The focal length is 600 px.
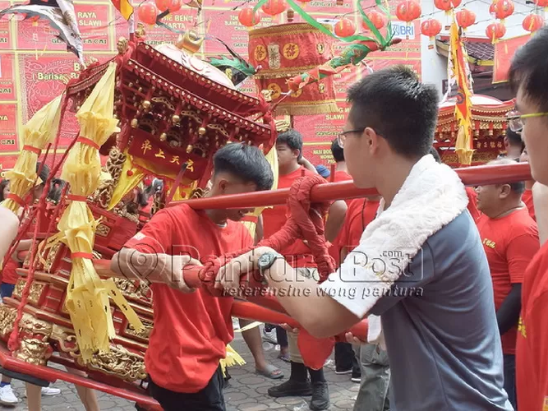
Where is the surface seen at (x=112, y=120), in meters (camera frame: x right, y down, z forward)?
(-0.83, -0.43, 3.07)

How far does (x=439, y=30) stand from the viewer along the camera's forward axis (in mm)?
10049

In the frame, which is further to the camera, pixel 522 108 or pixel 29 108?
pixel 29 108

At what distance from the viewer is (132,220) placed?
3.60 metres

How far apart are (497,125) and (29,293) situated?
5134 millimetres

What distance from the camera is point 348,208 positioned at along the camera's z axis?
3921 millimetres

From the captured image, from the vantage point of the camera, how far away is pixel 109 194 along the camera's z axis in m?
3.46

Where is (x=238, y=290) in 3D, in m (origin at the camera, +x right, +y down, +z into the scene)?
(-0.10, 0.23, 1.64)

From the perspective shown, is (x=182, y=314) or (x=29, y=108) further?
(x=29, y=108)

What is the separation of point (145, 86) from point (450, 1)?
690cm

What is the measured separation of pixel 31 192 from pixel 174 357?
202 cm

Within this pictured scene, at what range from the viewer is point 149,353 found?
99.4 inches

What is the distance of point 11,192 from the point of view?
3.79 meters

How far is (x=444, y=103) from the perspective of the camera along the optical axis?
737 centimetres

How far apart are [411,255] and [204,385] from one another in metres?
1.39

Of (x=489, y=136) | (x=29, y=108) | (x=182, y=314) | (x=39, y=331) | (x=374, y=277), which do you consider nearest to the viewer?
(x=374, y=277)

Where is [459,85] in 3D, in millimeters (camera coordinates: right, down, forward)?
(1994, -1284, 6473)

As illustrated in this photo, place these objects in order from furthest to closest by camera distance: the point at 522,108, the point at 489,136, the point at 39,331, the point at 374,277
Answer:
the point at 489,136, the point at 39,331, the point at 374,277, the point at 522,108

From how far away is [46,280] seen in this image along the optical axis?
3373 mm

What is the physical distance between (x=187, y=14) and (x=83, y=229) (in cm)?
686

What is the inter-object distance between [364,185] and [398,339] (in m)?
0.39

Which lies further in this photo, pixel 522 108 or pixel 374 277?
pixel 374 277

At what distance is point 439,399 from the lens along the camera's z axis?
1.34 m
